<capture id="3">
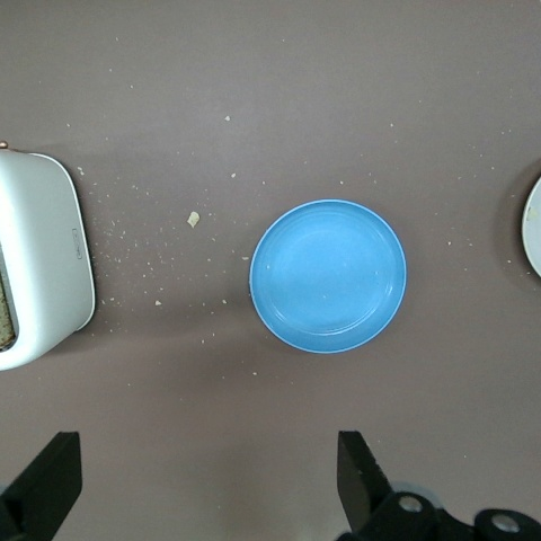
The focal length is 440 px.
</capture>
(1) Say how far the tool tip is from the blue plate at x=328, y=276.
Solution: Approx. 43.1cm.
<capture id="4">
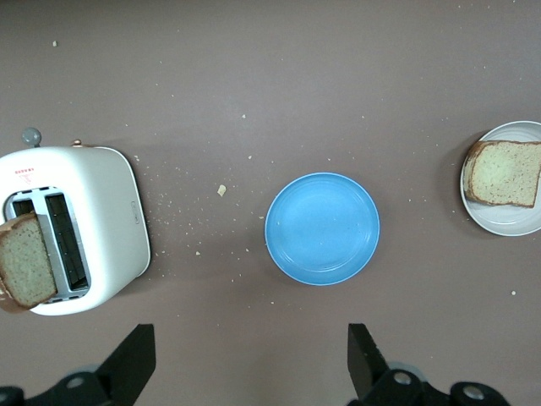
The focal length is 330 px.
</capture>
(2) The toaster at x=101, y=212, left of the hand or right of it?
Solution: Left.
